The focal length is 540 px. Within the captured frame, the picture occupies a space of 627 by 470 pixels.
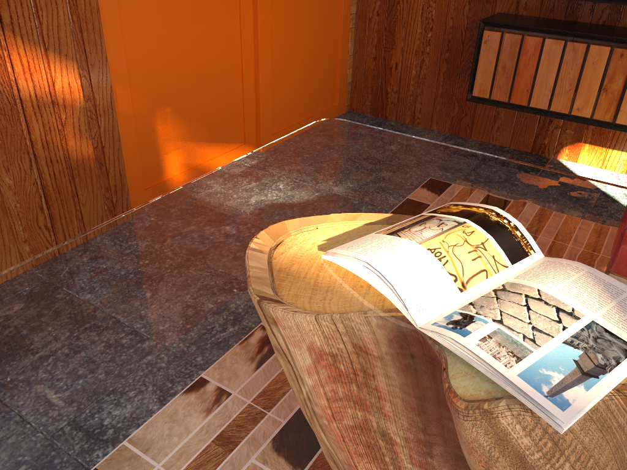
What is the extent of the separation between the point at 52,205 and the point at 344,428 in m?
1.64

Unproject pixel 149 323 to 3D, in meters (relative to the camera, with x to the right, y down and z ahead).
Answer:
(-0.22, 0.12, 0.72)

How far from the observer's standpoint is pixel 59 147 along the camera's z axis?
6.05 feet

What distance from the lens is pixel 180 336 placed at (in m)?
0.70

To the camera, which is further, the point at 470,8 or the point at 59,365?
the point at 470,8

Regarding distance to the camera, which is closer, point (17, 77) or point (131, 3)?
point (17, 77)

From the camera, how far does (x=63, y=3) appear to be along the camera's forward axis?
5.59ft

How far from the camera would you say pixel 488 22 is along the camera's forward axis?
2555 millimetres

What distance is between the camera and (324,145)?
4.22 feet

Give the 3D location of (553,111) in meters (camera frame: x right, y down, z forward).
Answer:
(1.13, -0.58, 2.57)

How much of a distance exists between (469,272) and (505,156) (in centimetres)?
233

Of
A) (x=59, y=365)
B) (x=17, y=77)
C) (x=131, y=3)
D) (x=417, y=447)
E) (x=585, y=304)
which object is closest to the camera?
(x=417, y=447)

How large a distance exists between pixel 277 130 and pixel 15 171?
147 cm

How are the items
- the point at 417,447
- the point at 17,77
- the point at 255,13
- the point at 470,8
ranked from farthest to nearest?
1. the point at 470,8
2. the point at 255,13
3. the point at 17,77
4. the point at 417,447

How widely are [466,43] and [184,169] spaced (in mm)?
1665

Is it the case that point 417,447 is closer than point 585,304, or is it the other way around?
point 417,447

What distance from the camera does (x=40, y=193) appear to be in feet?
6.03

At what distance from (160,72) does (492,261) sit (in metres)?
1.75

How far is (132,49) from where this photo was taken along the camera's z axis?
80.1 inches

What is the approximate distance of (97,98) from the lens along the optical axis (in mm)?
1910

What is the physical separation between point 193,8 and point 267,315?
185 cm

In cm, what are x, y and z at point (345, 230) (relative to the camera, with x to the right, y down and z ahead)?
(6, -1, 95)

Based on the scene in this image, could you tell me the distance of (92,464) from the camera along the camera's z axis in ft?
1.77
